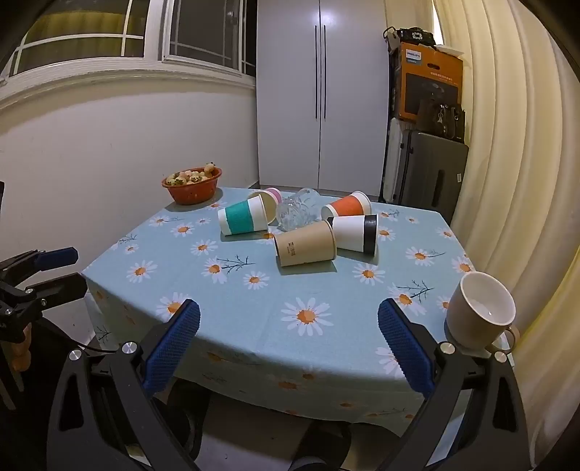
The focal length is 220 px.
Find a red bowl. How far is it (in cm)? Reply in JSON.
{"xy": [200, 192], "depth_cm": 56.8}
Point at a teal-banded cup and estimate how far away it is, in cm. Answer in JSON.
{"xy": [244, 216], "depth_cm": 41.6}
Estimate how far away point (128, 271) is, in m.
0.340
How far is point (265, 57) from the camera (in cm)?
127.6
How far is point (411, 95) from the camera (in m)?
0.975
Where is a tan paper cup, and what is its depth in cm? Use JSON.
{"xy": [313, 242], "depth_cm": 33.6}
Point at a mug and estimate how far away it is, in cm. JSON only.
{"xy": [472, 306], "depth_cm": 17.7}
